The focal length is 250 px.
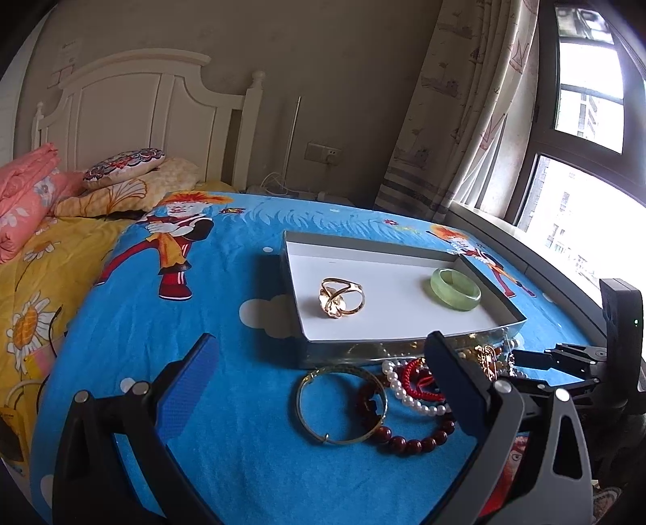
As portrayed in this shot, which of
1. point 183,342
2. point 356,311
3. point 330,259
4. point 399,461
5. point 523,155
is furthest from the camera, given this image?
point 523,155

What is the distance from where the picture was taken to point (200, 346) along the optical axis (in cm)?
9.0

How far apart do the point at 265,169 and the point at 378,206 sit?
1.811ft

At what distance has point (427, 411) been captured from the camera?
13.9cm

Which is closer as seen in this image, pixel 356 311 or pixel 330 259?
pixel 356 311

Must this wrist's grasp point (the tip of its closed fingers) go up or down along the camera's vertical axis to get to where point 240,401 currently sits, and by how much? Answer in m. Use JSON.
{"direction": "down", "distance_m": 0.050}

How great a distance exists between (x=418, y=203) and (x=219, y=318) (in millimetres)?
944

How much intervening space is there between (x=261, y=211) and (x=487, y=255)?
0.533 metres

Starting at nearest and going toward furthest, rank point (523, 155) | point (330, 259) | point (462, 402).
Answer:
point (462, 402)
point (330, 259)
point (523, 155)

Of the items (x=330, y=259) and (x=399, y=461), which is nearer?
(x=399, y=461)

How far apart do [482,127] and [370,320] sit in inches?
30.61

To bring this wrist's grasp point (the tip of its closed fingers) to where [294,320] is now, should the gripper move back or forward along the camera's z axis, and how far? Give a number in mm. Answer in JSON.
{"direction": "forward", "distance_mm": 58}

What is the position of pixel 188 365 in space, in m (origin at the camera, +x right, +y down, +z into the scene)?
(-0.050, 0.037, 0.078)

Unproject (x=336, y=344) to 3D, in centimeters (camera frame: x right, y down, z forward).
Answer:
(0.9, 5.1, 15.7)

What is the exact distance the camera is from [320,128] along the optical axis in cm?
105.4

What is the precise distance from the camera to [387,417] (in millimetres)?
143

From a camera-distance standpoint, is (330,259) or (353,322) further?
(330,259)

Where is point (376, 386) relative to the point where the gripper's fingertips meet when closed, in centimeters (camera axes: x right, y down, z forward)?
(3.7, 4.8, 2.4)

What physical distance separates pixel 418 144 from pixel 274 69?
0.721 meters

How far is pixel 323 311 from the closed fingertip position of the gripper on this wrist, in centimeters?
9.4

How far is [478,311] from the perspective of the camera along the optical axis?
0.932ft

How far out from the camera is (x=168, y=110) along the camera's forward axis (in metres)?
0.812

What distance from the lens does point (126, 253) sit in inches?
8.84

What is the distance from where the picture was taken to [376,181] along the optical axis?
1256 mm

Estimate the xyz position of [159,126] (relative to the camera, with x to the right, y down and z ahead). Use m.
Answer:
(-0.756, -0.647, 0.837)

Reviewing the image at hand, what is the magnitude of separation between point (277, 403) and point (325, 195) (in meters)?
1.100

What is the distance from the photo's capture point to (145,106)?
759 mm
